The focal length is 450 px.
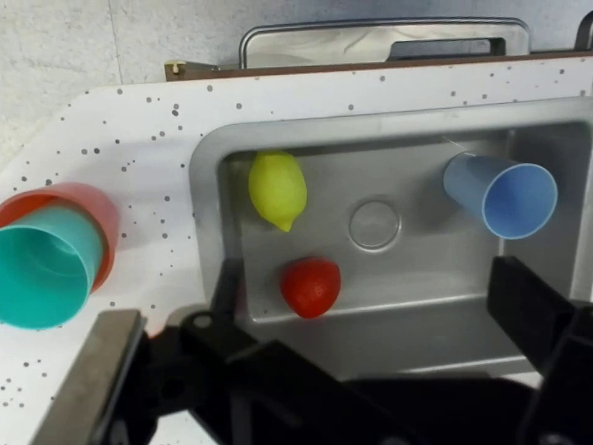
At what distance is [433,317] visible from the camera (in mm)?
347

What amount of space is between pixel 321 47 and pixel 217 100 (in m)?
0.145

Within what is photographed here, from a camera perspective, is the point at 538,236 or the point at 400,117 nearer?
the point at 400,117

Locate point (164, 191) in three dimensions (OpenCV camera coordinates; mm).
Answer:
(-75, -18, 257)

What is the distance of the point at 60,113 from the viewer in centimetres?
24.2

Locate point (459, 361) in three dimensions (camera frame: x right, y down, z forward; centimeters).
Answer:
(11.0, 9.4, 30.8)

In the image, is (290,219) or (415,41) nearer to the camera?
(290,219)

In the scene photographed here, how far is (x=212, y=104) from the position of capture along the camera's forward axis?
0.245 metres

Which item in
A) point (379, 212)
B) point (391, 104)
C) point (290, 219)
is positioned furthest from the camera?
point (379, 212)

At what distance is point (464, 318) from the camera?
34.4 cm

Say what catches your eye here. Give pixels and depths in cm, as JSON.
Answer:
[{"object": "blue cup", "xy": [500, 195], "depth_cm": 29.6}, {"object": "grey sink", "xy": [416, 259], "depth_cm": 35.4}, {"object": "yellow-green plastic lemon", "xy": [278, 188], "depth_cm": 28.2}]

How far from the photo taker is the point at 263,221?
1.066 ft

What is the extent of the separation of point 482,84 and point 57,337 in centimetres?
28.7

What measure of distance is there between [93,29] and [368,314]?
64.8 cm

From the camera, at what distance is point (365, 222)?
34.1 cm

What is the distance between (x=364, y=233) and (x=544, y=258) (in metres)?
0.123

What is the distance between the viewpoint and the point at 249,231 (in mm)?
326

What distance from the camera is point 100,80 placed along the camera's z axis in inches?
29.15
